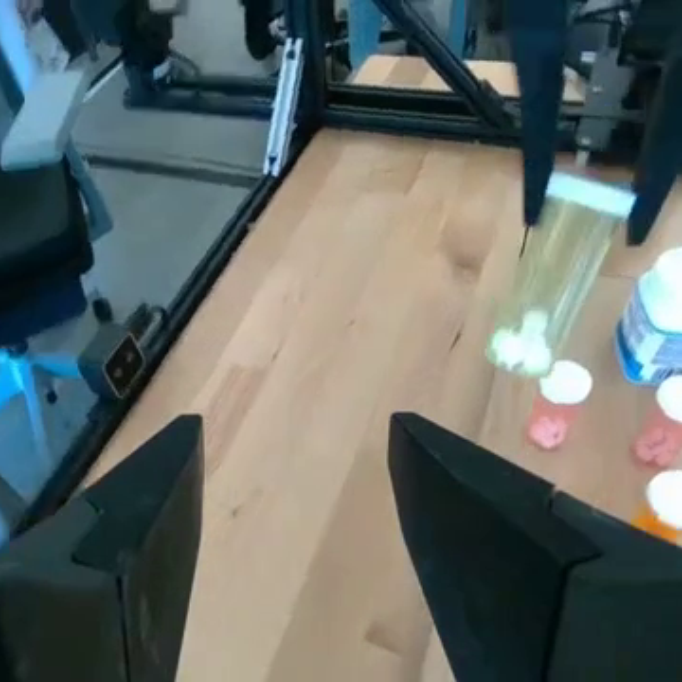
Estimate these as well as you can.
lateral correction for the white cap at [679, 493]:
Right
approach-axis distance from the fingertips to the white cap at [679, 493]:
6.0 inches
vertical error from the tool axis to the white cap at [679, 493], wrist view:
Down: 4.7 inches
